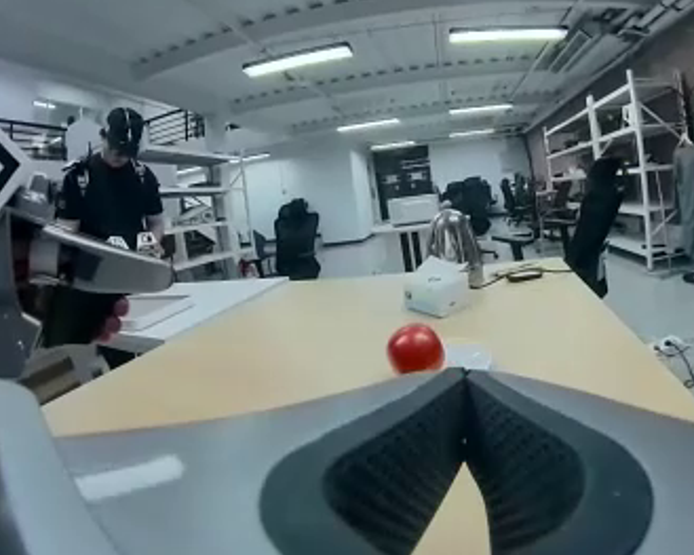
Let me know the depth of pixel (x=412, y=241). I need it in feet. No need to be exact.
Its depth is about 10 feet.
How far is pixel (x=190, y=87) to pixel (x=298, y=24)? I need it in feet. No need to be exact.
roughly 8 feet
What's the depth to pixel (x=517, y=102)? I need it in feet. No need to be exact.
13 feet from the camera.
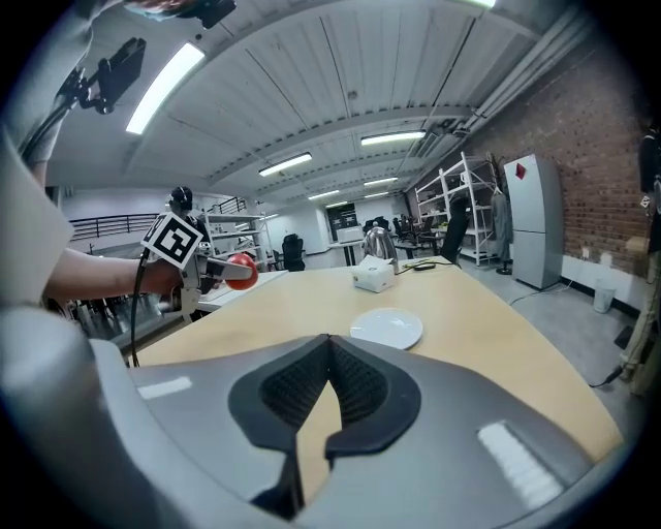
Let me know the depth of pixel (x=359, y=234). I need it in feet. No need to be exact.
Its depth is about 9 feet.
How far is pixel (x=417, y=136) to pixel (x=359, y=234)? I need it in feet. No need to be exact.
roughly 7 feet
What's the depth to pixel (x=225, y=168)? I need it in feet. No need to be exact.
9 feet from the camera.
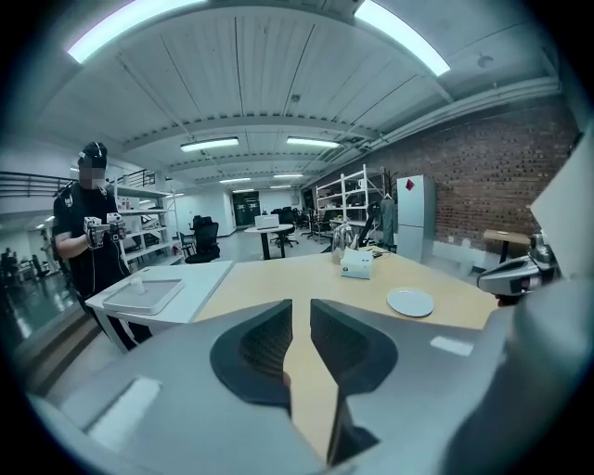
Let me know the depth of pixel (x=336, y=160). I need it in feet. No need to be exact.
Its depth is about 14 feet.
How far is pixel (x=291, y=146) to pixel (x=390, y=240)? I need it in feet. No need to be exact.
roughly 11 feet
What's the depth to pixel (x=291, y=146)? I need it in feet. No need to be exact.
12 feet from the camera.
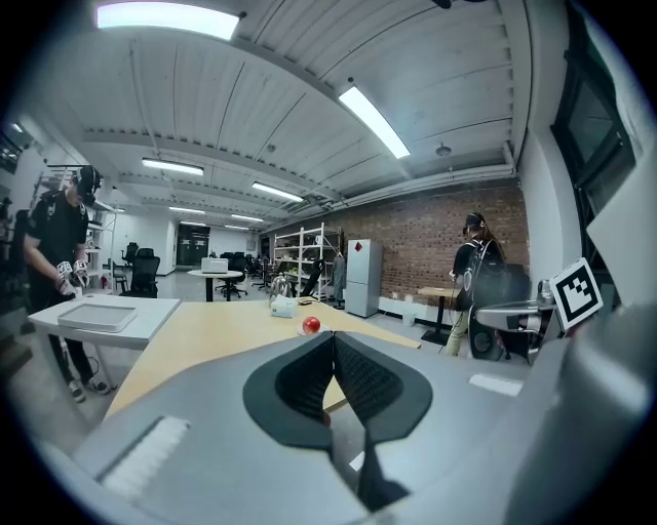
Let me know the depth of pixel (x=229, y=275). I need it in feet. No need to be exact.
Its depth is about 8 feet.
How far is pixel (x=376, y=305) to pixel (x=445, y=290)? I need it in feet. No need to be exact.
roughly 5 feet
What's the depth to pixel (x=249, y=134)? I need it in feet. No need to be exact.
6 feet from the camera.
